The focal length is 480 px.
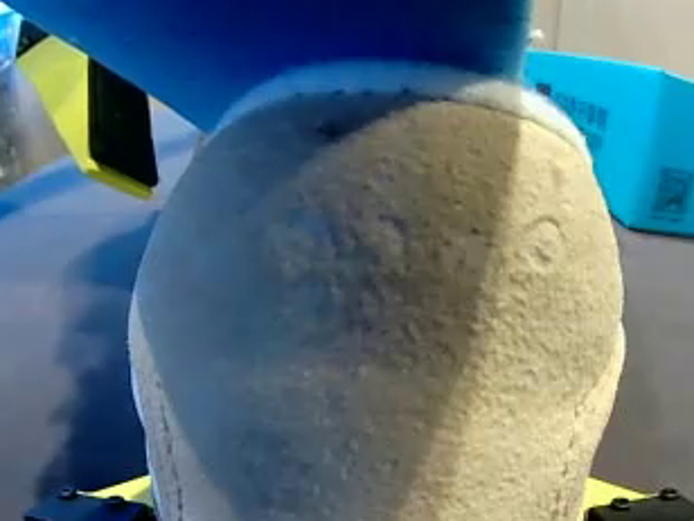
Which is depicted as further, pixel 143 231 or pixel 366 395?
pixel 143 231

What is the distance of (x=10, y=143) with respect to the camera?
2.016 meters

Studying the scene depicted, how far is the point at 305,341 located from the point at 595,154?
459 millimetres

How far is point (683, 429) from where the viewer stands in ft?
0.503

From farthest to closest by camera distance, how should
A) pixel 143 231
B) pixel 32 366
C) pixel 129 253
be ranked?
pixel 143 231, pixel 129 253, pixel 32 366

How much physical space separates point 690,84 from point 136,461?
0.440 meters

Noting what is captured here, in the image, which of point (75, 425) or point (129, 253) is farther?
point (129, 253)

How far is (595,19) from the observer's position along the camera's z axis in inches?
59.04

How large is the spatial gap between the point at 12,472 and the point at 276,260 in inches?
6.29

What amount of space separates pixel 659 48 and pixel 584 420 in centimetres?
202.0

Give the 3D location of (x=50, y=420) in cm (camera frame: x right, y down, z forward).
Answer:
(-12.1, 6.2, 15.7)

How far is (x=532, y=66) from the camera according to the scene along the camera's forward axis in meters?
0.577

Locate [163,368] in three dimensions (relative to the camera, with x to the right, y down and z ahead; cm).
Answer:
(-2.4, 1.4, 5.7)

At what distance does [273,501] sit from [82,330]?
207 millimetres

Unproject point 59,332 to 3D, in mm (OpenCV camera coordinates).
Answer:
(-149, 34, 211)

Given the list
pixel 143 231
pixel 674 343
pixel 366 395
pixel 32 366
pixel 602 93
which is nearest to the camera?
pixel 366 395

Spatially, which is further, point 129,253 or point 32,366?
point 129,253

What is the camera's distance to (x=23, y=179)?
1.577ft

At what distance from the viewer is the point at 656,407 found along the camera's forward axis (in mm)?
168

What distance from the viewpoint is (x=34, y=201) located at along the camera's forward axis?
0.400 metres

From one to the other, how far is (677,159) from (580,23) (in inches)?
63.23

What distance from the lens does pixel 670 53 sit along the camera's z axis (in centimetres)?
142.5

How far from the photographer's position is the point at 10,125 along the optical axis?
1.971 m
